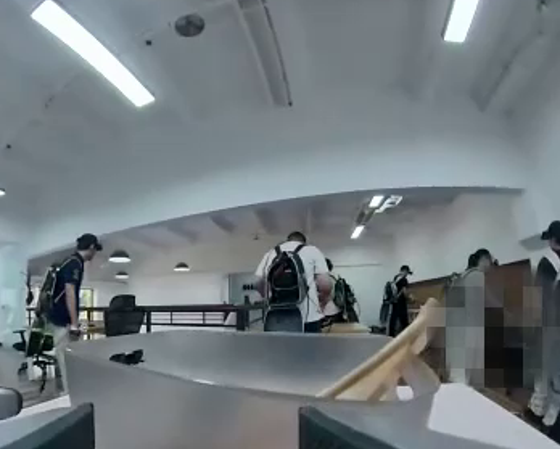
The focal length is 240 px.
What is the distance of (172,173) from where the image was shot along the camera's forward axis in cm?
332.1

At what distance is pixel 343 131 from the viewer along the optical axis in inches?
124.63

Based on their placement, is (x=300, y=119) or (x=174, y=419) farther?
(x=300, y=119)

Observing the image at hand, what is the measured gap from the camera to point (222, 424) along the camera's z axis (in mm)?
113

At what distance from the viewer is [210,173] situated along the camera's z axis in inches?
127.48

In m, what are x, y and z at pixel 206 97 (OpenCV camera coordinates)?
(-0.857, -1.728, 3.123)

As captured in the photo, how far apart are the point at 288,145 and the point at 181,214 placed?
1649 mm

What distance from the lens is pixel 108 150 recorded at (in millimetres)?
3569

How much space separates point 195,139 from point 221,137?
0.388m

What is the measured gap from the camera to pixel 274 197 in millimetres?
3032

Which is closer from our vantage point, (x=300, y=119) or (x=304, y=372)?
(x=304, y=372)

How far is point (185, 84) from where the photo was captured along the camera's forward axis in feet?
9.351

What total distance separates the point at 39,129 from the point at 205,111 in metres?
2.501

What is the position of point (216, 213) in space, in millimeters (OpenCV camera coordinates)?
(-805, -164, 3147)

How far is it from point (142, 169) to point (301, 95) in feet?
8.170

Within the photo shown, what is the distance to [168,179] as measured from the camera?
3.308m

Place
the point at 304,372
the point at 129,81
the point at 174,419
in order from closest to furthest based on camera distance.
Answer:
the point at 174,419 < the point at 304,372 < the point at 129,81

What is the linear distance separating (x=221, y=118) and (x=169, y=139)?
826 mm

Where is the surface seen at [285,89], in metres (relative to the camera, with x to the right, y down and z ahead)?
(0.141, -1.650, 3.039)

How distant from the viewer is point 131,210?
3.276 meters

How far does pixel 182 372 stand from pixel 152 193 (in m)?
3.465

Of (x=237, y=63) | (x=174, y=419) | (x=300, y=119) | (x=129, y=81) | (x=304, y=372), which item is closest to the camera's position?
(x=174, y=419)

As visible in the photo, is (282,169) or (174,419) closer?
(174,419)
